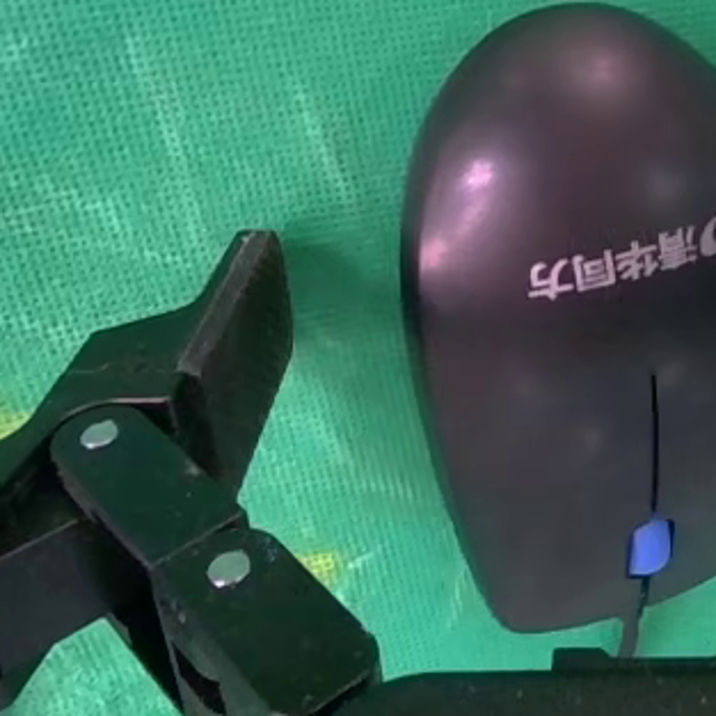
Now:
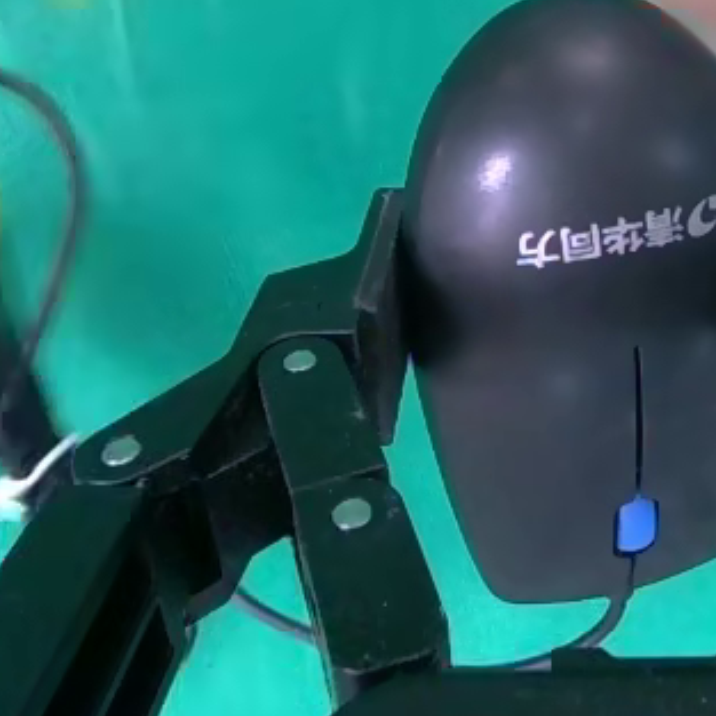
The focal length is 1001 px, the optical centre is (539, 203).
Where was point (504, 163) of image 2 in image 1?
moved
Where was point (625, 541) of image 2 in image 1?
moved
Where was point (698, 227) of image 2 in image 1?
moved
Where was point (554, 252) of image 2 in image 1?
moved
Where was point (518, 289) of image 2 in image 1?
moved
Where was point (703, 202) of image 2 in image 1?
moved
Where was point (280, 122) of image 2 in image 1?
hidden
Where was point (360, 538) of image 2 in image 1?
on the gripper
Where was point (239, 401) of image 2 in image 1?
on the gripper
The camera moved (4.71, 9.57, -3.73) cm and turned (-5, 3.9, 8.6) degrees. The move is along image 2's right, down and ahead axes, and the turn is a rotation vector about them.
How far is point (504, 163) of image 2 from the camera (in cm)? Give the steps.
Same point in image 1: it moved, so can't triangulate
Depth by eye ≈ 13.1 cm
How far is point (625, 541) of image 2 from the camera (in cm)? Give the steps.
Same point in image 1: it moved, so can't triangulate
Depth by eye ≈ 15.1 cm
